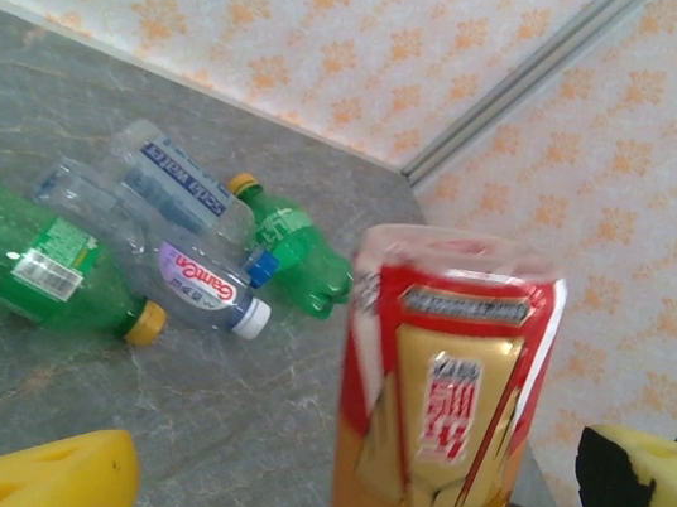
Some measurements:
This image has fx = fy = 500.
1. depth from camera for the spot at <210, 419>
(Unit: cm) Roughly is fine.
Around 35 centimeters.
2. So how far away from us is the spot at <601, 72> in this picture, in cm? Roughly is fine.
Around 70 centimeters.
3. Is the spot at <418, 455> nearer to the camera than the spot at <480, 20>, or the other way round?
The spot at <418, 455>.
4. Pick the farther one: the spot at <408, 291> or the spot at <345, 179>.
The spot at <345, 179>.
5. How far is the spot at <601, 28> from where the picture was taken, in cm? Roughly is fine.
Around 69 centimeters.
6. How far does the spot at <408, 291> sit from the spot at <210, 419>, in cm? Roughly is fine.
Around 27 centimeters.
